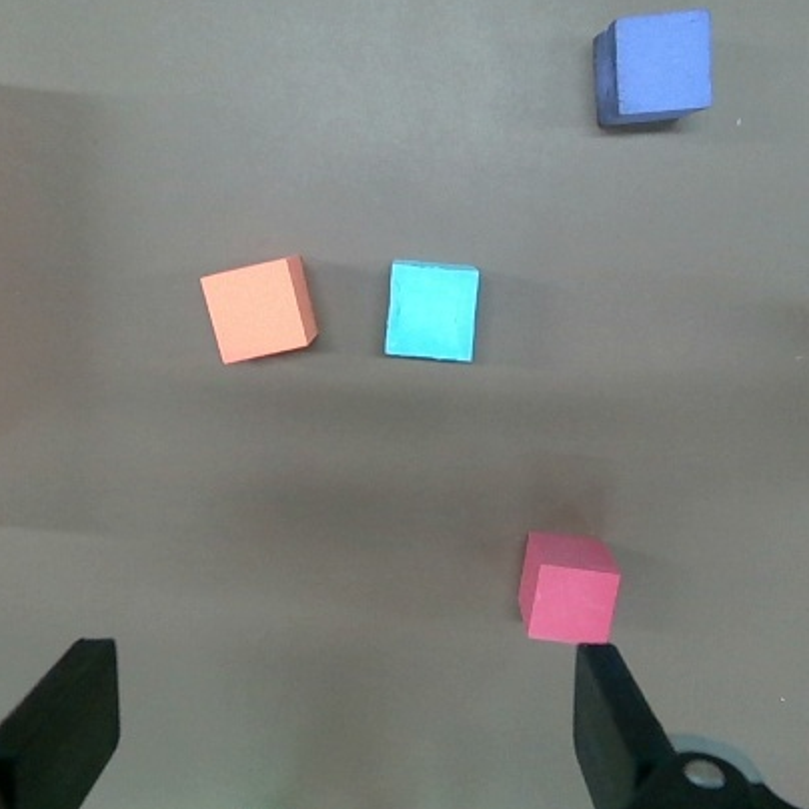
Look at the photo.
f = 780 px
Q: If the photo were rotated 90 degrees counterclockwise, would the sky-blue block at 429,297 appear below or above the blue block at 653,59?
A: below
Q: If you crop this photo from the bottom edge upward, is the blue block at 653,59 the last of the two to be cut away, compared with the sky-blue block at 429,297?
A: yes
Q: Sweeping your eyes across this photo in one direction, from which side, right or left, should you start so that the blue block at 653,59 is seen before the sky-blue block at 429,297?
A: right
